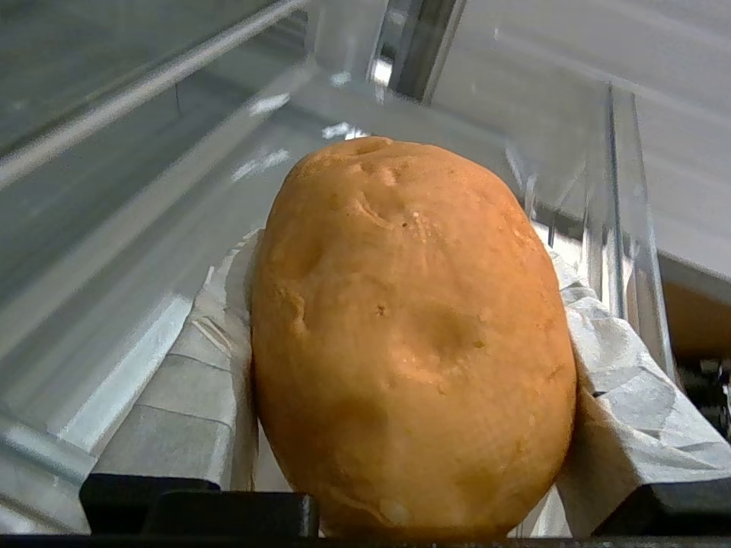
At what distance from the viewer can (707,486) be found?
71 mm

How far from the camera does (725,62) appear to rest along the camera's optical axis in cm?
36.8

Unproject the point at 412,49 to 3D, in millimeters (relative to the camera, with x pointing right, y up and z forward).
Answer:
(41, 198, 438)

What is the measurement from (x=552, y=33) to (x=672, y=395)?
38.4cm

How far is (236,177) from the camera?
15.63 inches

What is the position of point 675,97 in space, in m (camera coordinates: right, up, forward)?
(0.243, 0.139, 0.392)

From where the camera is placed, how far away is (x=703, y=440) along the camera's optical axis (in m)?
0.08

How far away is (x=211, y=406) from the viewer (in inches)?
3.10

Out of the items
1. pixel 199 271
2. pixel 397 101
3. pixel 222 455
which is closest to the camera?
pixel 222 455

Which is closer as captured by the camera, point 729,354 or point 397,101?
point 397,101

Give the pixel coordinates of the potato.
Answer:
(410, 342)

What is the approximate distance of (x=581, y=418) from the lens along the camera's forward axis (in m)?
0.09

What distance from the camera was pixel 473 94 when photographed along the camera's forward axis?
0.44 meters

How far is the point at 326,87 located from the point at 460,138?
13.4 centimetres

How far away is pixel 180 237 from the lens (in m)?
0.34

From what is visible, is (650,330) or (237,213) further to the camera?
(237,213)

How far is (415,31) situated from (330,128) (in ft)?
0.36

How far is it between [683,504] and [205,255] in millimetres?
322
